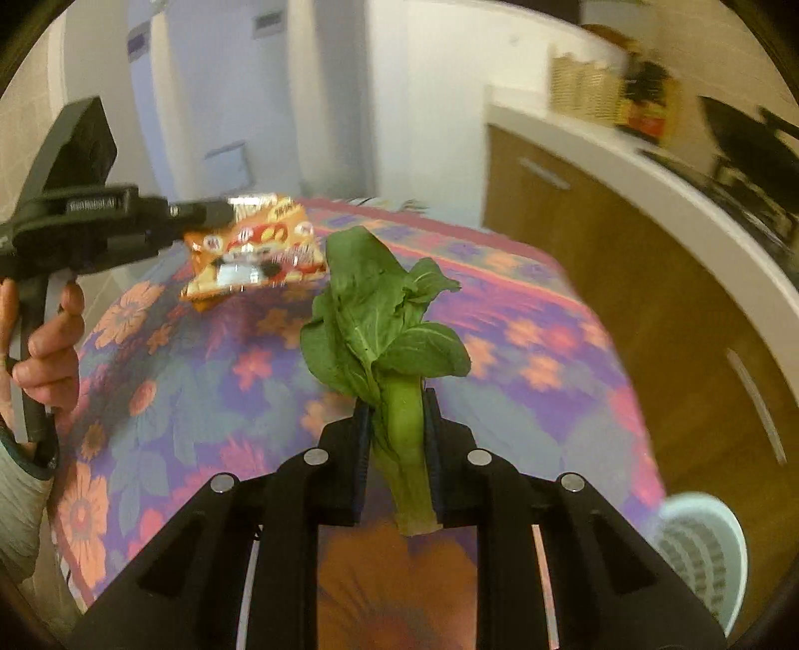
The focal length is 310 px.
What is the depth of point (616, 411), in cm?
16.3
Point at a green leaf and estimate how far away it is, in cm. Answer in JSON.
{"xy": [428, 348], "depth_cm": 10.3}
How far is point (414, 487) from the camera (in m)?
0.102
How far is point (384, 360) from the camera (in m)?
0.101
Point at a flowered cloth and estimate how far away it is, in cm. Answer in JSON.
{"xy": [187, 396], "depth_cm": 19.4}
